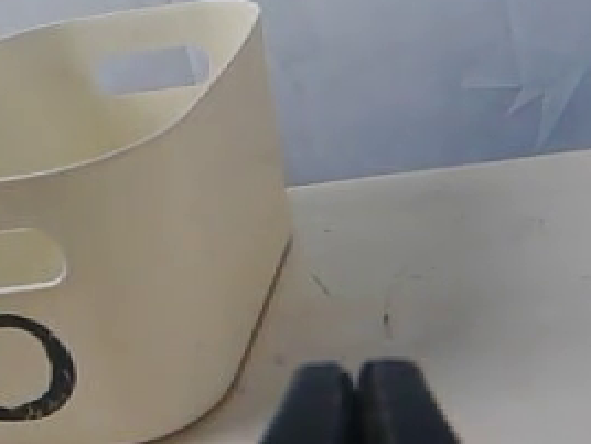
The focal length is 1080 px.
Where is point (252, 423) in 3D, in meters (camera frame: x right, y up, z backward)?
(-0.019, -0.092, -0.511)

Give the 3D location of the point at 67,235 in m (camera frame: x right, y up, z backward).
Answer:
(-0.091, -0.005, -0.444)

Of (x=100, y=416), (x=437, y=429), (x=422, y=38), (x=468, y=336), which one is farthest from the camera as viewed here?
(x=422, y=38)

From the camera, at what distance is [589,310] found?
535 millimetres

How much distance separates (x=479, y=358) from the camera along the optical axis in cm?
51.7

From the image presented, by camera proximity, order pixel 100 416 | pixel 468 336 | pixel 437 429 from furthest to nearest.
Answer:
pixel 468 336 → pixel 100 416 → pixel 437 429

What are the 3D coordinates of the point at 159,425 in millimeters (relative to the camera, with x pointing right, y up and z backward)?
(-61, -91, -502)

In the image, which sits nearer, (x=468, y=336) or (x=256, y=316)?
(x=468, y=336)

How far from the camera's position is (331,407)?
10.5 centimetres

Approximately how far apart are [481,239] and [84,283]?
0.829 ft

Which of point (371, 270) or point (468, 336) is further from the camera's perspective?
point (371, 270)

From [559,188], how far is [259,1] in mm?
293

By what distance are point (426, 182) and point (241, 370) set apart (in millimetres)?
212

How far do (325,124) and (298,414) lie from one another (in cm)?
76.5

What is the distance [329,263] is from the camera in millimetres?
630

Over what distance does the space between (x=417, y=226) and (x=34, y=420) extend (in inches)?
10.03

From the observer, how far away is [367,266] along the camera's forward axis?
619mm

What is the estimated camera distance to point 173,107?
0.669 meters

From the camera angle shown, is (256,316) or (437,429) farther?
(256,316)

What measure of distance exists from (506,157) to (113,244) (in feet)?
1.523

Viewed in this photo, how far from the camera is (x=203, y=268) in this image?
496 millimetres

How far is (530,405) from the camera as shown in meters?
0.479

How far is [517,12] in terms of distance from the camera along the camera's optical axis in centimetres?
78.6
